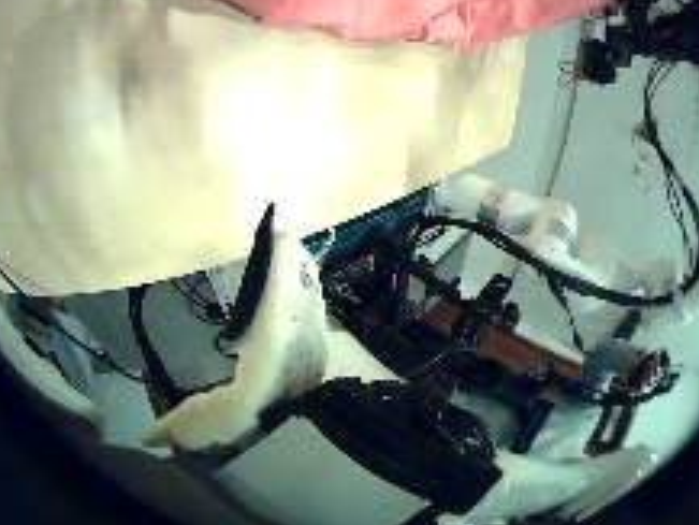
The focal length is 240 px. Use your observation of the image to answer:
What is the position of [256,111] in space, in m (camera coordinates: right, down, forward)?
(-0.089, -0.124, 0.184)

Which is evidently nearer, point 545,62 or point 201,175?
point 201,175

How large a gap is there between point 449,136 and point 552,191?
3.331 ft

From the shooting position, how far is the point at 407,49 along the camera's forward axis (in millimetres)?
219

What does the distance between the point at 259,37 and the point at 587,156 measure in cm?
134.0

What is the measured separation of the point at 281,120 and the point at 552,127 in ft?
4.07

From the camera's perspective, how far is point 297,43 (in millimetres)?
155

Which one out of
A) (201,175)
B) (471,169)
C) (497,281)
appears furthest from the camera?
(471,169)

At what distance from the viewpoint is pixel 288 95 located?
0.615ft

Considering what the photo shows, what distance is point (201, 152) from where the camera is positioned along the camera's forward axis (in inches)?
7.24

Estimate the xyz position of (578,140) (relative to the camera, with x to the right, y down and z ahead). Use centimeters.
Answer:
(105.0, -40.2, 74.1)

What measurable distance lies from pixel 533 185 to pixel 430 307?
3.412ft

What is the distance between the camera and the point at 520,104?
82.7cm

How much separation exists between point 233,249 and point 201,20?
0.23 m

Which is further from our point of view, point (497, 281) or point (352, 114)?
point (497, 281)

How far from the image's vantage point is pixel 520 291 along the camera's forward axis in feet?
4.83

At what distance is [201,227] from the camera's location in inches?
9.16

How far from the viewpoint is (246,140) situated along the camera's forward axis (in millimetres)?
198

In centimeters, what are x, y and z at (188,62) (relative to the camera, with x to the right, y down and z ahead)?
(-13.4, -13.0, 12.6)

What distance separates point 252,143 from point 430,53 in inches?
11.01

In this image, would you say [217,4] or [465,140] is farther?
[465,140]

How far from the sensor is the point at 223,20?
0.11 metres

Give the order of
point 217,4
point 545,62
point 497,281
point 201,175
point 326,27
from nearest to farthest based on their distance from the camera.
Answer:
point 217,4 → point 326,27 → point 201,175 → point 497,281 → point 545,62
